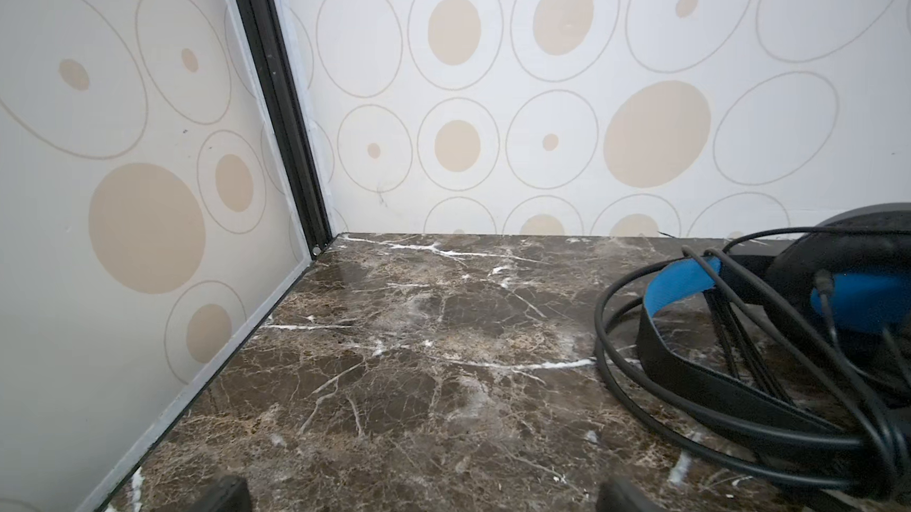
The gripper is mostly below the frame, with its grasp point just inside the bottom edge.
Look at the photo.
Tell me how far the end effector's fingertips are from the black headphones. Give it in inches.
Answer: 12.0
